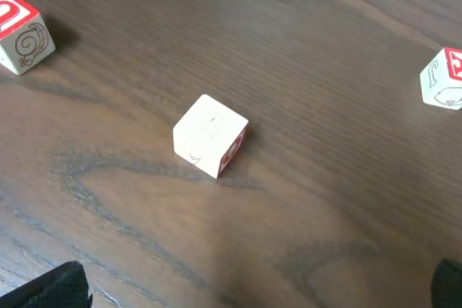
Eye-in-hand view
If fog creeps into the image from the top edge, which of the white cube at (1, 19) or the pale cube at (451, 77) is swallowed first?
the white cube
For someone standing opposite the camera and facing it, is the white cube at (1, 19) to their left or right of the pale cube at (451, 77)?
right
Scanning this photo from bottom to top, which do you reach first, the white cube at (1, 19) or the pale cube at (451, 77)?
the pale cube
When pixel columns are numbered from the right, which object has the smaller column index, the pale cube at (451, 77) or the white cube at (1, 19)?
the pale cube
